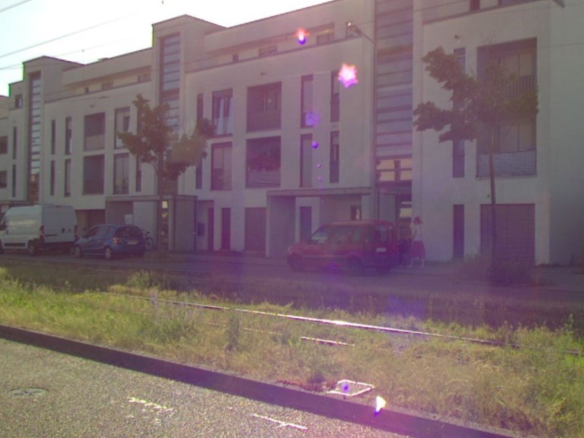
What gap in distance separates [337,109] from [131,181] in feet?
52.9

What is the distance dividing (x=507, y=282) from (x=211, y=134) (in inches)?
644

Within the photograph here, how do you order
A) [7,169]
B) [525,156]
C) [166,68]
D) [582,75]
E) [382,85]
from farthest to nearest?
1. [7,169]
2. [166,68]
3. [382,85]
4. [582,75]
5. [525,156]

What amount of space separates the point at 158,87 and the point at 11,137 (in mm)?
17792

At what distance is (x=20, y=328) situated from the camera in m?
8.70

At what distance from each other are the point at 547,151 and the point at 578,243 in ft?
14.6

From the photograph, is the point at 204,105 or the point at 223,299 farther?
the point at 204,105

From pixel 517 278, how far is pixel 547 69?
10.4m

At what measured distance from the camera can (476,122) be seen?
1882 centimetres

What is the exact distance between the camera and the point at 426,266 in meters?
25.1

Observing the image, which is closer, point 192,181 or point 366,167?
point 366,167

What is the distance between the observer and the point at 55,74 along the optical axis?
5028 centimetres

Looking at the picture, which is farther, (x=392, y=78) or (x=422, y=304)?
(x=392, y=78)

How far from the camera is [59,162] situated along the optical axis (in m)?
48.1

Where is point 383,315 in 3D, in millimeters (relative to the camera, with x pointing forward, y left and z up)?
(11740, -1570, -1606)

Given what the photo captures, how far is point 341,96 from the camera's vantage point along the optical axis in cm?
3168

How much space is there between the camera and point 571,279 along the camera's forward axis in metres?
19.9

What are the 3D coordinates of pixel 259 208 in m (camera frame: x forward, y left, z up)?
(35.16, 1.62, 0.53)

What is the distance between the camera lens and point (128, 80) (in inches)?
1847

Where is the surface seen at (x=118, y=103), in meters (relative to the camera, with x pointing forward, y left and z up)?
(43.53, 10.84, 7.05)

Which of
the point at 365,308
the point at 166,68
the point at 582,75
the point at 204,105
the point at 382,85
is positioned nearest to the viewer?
the point at 365,308

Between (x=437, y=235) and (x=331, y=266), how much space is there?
7.71 meters

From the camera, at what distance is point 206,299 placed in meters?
13.9
